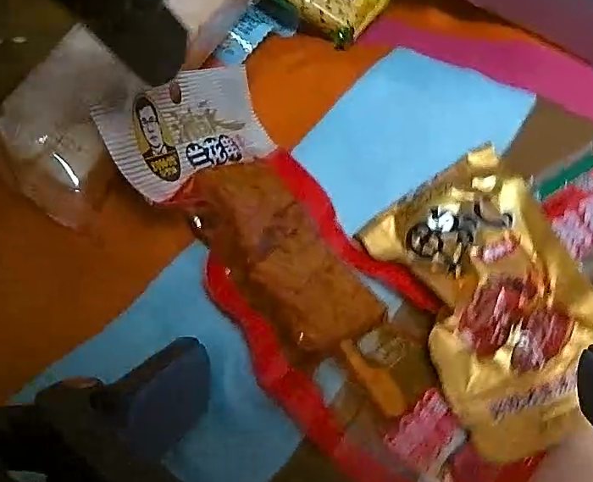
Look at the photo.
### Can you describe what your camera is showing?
Several packaged snacks, including a brown one on a stick and a shiny gold packet, lie on a colorful cloth with dark gripper parts at the edges of the view.

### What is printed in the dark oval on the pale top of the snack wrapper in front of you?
The oval has a drawing of a person's face and upper body.

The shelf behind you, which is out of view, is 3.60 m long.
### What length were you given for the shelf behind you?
The shelf behind me is 3.60 m long.

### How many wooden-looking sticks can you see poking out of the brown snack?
There is one stick poking out of the brown snack.

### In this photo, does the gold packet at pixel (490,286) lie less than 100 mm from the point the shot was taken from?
no

